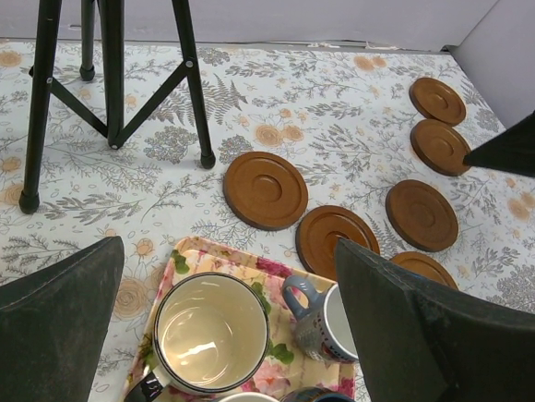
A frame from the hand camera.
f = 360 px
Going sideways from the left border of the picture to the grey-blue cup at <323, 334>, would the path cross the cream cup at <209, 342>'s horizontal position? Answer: Yes.
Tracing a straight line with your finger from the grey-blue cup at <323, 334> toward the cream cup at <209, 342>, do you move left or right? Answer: Left.
